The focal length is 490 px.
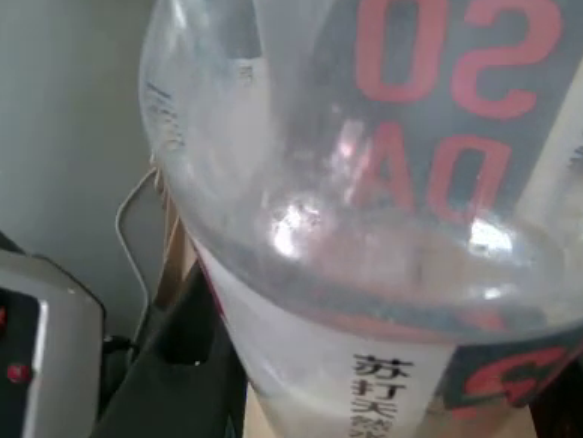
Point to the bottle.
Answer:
(454,194)

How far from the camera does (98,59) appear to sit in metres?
1.497

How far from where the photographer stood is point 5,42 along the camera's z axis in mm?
1432

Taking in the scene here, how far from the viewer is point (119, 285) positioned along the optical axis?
3.759ft

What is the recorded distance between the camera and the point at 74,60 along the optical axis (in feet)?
4.816

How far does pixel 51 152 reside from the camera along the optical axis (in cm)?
128.6

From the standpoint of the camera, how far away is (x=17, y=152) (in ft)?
4.135

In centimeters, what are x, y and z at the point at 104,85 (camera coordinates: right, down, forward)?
(-52.0, -37.5, 144.9)

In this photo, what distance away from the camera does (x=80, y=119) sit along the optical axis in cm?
136.4

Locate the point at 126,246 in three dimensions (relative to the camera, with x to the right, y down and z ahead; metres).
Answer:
(-0.388, 0.065, 1.213)

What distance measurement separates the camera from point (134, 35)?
1.593 meters
